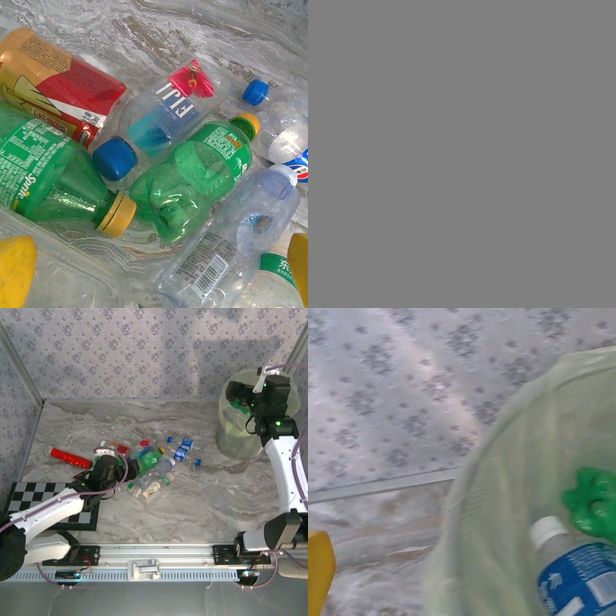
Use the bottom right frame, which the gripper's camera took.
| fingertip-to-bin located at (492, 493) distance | 13.6 cm |
